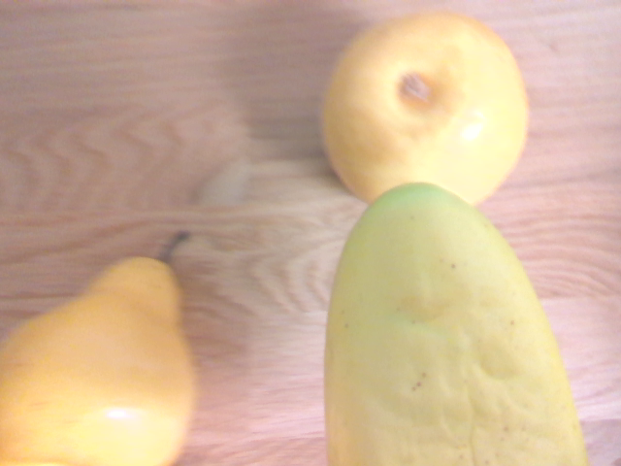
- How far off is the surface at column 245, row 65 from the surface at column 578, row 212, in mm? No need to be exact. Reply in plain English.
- The estimated distance from the surface at column 245, row 65 to the surface at column 578, row 212 is 167 mm.
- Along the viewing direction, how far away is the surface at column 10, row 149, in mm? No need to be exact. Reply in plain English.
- The z-distance from the camera to the surface at column 10, row 149 is 272 mm.
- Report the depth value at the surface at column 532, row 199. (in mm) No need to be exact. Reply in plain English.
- The scene depth at the surface at column 532, row 199 is 268 mm.
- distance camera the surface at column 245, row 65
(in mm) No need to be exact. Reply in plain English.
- The camera is separated from the surface at column 245, row 65 by 281 mm.
